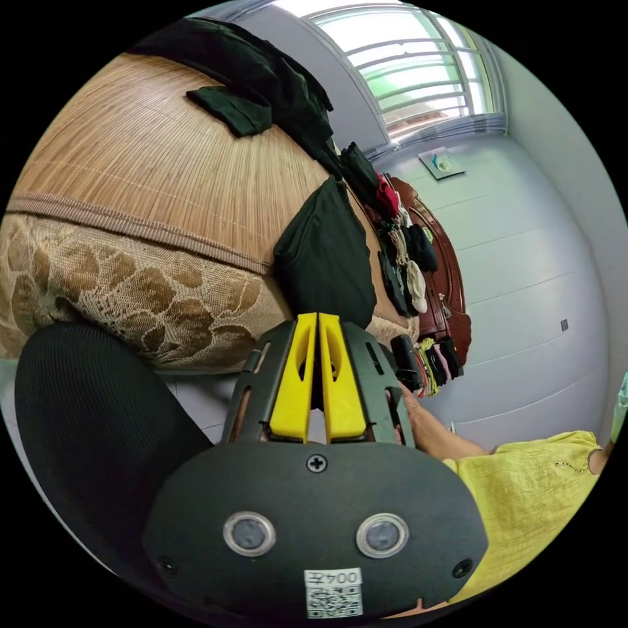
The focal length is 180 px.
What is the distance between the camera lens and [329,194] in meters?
0.325

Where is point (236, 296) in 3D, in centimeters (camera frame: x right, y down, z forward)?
(-7.5, -2.2, 16.5)

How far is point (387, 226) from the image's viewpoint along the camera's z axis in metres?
1.284

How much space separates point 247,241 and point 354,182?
1.108 meters

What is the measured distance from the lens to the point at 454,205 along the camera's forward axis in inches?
58.72

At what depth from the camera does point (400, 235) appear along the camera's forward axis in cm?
121.8

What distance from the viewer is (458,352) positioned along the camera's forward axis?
53.34 inches

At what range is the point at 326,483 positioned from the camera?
0.133ft

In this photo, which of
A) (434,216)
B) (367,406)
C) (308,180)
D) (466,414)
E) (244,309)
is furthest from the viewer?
(434,216)

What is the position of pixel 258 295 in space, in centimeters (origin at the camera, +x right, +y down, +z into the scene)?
(-5.9, -2.5, 18.5)

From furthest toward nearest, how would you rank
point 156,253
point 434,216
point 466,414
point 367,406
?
point 434,216
point 466,414
point 156,253
point 367,406

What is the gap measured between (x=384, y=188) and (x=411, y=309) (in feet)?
2.847

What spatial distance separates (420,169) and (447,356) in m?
2.341

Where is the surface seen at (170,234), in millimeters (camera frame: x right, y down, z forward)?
(-113, -66, 108)

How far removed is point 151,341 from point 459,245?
2247 mm

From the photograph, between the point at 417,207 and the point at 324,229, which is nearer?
the point at 324,229

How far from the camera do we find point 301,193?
0.332 meters

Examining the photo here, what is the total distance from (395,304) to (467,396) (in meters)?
1.368

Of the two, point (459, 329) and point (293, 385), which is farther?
point (459, 329)

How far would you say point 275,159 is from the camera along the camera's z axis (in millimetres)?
282

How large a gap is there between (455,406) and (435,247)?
1.585 meters

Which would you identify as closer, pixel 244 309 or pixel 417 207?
pixel 244 309

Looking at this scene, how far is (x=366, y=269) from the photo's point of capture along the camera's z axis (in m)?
0.434
